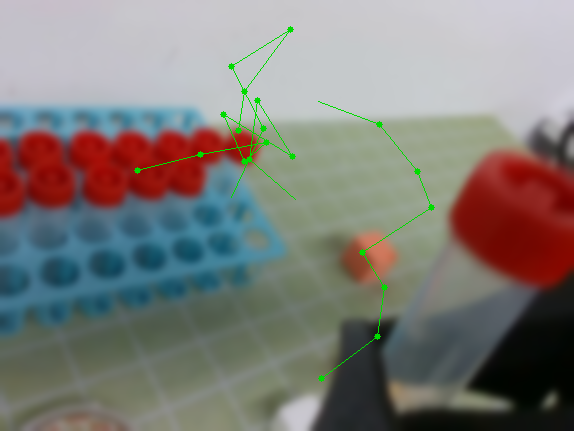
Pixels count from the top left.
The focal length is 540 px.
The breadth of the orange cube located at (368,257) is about 0.048 metres.
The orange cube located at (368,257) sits 0.508 metres from the camera.
